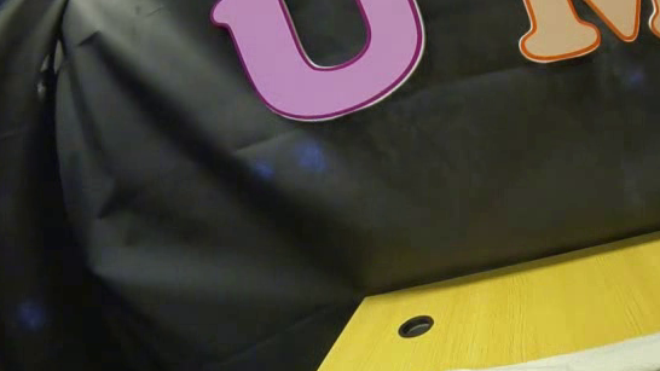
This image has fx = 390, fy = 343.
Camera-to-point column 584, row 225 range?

~46.5 centimetres

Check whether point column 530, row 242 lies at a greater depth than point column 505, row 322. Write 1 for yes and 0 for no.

1

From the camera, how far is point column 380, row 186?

~55.9 centimetres

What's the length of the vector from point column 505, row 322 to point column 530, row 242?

~16.3 centimetres

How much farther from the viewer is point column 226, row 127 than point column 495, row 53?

~15.0 centimetres

